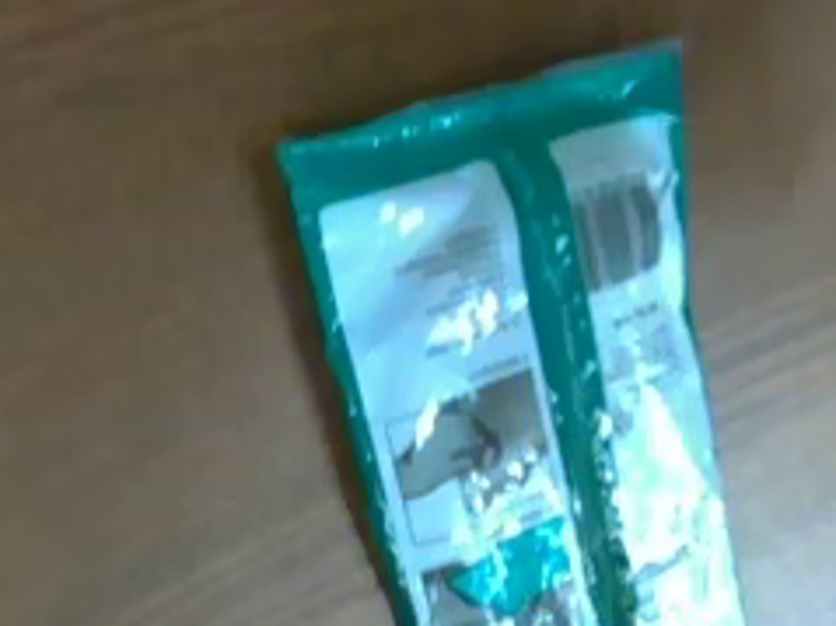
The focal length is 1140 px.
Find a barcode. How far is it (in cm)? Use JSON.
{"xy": [613, 211], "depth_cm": 34.7}
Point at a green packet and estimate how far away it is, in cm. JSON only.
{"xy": [491, 211], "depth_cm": 32.7}
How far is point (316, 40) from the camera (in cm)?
31.2
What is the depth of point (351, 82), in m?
0.319
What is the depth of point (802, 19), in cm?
40.0
